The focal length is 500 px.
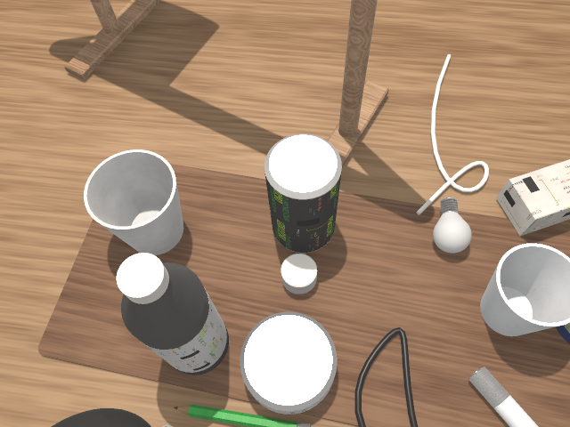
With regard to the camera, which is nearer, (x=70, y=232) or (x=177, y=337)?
(x=177, y=337)

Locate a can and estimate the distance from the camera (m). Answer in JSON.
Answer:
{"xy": [289, 362], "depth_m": 0.430}

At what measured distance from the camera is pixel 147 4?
67.8cm

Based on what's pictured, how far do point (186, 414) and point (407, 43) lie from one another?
513 mm

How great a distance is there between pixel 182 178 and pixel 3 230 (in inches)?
7.91

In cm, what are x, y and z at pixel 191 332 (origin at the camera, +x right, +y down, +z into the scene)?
(-6.7, 8.5, 35.5)

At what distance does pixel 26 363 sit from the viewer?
476mm

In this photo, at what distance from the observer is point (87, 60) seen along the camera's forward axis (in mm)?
634

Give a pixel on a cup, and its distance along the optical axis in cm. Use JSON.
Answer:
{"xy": [528, 291], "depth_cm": 47.4}

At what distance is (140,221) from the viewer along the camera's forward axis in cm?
53.4

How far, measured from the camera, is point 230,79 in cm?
63.0

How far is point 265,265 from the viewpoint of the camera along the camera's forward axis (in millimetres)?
510

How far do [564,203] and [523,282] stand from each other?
0.090 m

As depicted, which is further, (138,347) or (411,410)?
(138,347)

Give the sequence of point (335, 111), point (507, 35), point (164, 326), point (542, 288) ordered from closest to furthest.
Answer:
1. point (164, 326)
2. point (542, 288)
3. point (335, 111)
4. point (507, 35)

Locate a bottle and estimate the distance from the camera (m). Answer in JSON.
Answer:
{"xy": [172, 313], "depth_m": 0.335}

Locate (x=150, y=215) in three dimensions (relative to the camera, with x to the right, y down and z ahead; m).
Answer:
(-0.145, 0.002, 0.537)

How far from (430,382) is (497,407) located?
0.188 feet

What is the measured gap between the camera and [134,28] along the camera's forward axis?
67.1cm

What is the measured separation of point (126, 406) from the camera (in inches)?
17.90
